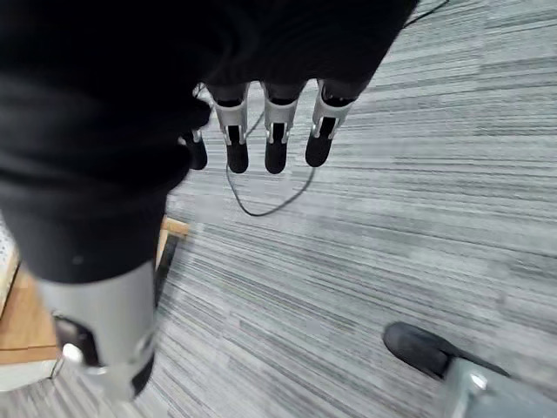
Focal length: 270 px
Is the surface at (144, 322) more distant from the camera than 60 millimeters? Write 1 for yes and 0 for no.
1

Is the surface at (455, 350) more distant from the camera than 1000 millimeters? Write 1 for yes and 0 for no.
0

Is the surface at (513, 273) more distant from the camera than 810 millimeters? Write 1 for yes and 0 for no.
0

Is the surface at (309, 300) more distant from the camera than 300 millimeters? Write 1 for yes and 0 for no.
1

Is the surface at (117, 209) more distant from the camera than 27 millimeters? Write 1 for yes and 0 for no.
1

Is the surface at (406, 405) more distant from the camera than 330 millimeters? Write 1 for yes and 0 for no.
1

